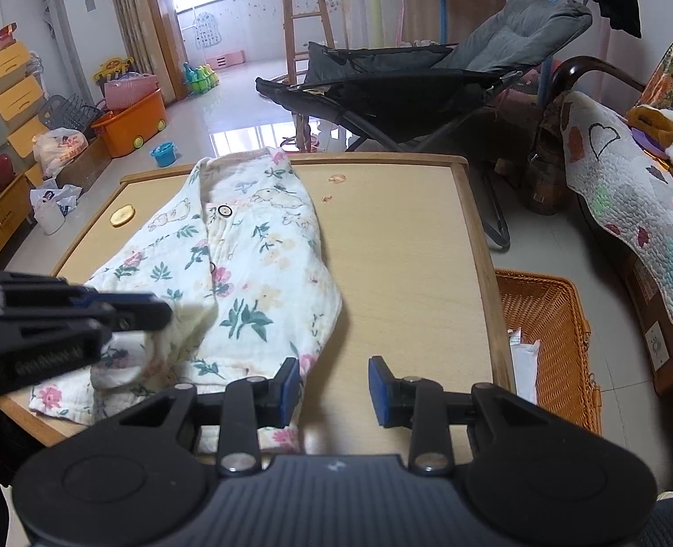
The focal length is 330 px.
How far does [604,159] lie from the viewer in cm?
58.6

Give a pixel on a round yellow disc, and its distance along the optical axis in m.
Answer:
(121,214), 0.355 m

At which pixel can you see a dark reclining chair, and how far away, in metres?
[411, 92], 0.603 metres

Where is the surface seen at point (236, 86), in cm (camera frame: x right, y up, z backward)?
(-87.6, 165.6, -247.7)

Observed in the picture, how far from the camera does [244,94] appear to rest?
2.211 meters

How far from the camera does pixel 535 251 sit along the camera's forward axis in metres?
0.865

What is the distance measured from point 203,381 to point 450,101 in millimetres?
685

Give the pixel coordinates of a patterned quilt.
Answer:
[628, 202]

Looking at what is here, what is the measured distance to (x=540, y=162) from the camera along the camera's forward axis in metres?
0.891

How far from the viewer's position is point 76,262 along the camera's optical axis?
0.311 meters

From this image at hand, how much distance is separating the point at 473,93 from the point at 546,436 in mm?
697

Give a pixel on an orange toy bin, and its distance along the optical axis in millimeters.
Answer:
(134, 120), 1658 millimeters

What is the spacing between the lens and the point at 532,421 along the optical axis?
0.064 m

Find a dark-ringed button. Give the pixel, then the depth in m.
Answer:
(225,211), 0.315 m

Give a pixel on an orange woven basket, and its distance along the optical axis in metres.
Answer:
(549, 318), 0.599 metres

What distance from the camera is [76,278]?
290 millimetres

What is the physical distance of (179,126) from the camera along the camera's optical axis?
191.5 cm

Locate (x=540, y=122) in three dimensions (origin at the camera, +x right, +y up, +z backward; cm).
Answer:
(68.5, 52.0, -87.6)

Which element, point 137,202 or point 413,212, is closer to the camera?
point 413,212

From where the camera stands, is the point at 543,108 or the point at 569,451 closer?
the point at 569,451

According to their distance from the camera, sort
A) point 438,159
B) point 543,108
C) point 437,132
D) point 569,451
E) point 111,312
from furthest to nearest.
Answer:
point 543,108 > point 437,132 > point 438,159 > point 111,312 > point 569,451

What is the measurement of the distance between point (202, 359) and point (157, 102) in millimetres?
2331

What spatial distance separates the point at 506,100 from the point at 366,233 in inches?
44.20
